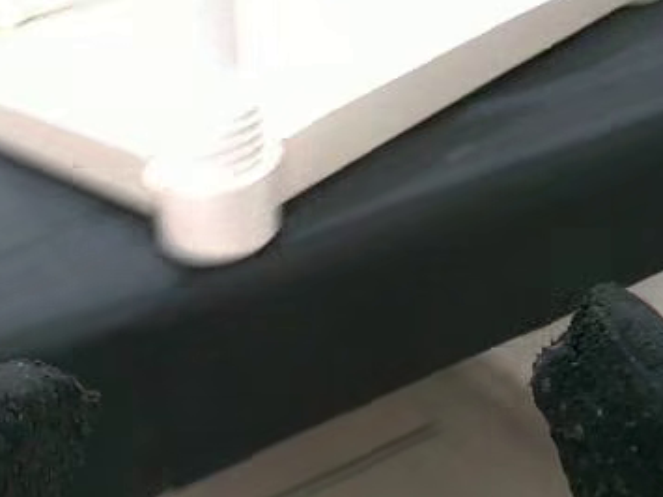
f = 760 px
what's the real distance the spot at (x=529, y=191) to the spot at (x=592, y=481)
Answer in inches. 12.2
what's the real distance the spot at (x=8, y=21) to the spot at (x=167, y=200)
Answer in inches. 12.4
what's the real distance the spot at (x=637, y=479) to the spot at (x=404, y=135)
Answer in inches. 13.5
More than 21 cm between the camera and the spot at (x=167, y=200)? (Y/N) Y.
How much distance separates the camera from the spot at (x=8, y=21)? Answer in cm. 53.9
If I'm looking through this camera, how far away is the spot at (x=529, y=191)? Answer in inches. 15.1
